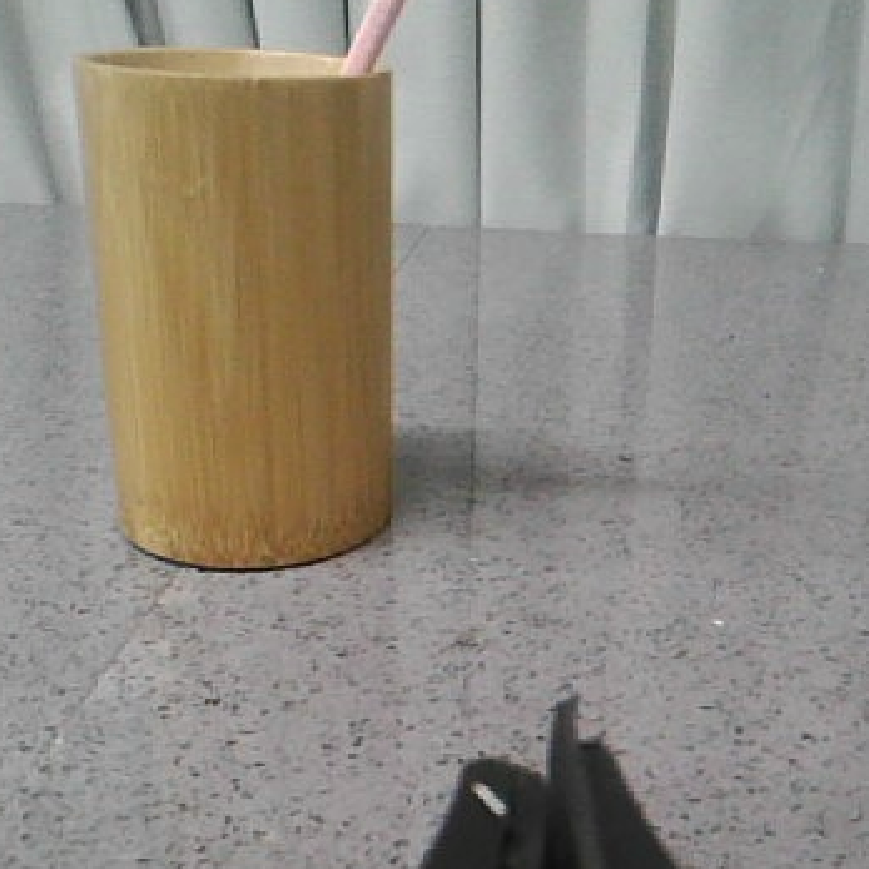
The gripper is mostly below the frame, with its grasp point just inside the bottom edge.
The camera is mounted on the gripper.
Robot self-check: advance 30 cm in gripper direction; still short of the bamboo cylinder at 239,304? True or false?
false
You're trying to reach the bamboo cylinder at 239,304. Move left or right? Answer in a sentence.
Relative to my fingers, the bamboo cylinder at 239,304 is on my left.
